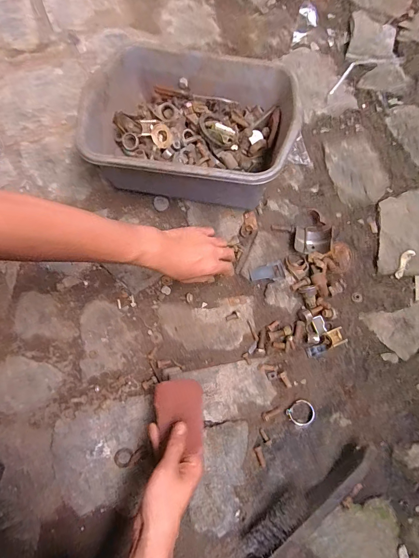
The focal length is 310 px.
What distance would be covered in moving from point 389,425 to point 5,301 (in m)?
0.679

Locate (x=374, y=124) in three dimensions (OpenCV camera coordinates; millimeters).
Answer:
(344, -319, 666)

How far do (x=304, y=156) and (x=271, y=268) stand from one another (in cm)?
25.1

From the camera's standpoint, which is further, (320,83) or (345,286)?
(320,83)

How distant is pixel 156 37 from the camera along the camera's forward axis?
29.39 inches

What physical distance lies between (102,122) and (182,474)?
56.3cm

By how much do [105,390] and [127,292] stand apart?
16.8 centimetres

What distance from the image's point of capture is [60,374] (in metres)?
0.511

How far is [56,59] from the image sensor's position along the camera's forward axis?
0.718 metres

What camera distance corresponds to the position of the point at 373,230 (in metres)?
0.580

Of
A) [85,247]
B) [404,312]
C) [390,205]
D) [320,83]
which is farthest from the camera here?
[320,83]

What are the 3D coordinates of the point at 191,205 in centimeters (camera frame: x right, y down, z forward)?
(-3.3, -13.5, 59.2)

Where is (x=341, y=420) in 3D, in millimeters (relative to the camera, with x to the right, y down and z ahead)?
(212, 228, 483)

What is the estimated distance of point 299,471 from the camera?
18.06 inches

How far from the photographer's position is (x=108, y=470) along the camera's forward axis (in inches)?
18.21

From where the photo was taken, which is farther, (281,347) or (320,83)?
(320,83)

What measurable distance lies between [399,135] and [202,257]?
0.515 meters

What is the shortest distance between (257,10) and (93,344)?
0.836 metres

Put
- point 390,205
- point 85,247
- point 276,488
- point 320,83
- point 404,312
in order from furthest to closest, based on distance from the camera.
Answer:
point 320,83 → point 390,205 → point 404,312 → point 276,488 → point 85,247

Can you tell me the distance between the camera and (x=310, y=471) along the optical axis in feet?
1.498

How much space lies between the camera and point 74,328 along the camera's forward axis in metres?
0.536

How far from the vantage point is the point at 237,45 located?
738 mm

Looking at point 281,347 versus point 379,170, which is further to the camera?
point 379,170
